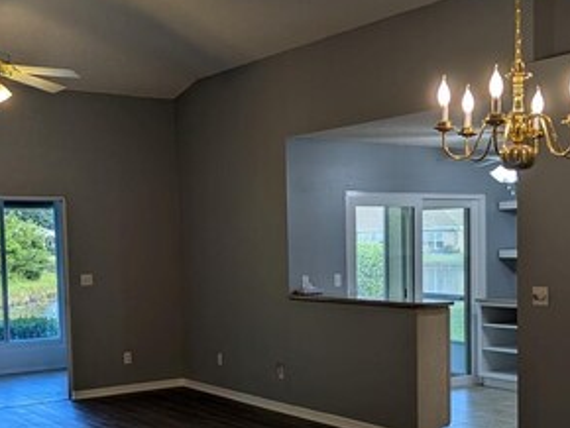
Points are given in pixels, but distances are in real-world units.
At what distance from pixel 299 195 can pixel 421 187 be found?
1.82 metres

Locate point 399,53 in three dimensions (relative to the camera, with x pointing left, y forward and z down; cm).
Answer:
(-86, 598, -118)

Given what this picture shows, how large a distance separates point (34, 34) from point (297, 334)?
336 centimetres

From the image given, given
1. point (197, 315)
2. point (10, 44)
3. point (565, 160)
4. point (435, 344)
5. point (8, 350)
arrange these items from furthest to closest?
point (8, 350) > point (197, 315) > point (10, 44) > point (435, 344) > point (565, 160)

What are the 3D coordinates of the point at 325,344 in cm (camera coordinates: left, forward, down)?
(-35, 675, 112)

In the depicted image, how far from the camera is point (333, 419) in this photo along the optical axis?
667cm

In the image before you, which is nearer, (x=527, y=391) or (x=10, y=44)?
(x=527, y=391)

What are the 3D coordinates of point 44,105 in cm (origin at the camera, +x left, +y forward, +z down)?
(235, 825, -105)

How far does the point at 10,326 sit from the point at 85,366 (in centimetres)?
263

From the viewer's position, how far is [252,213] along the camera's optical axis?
7.67m

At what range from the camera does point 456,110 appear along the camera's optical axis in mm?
5692

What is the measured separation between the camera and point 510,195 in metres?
9.00

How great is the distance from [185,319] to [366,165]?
2640mm

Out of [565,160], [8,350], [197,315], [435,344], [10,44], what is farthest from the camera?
[8,350]

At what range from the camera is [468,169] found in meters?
8.92

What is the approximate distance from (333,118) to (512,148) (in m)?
3.85

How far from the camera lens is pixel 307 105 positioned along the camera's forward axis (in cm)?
696

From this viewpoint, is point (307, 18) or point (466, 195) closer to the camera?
point (307, 18)

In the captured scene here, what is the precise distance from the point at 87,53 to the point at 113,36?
48cm

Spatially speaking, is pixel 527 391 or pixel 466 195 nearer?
pixel 527 391

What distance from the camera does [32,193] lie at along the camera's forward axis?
8168 mm

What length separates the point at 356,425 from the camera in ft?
21.0

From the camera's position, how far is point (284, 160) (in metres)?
7.28
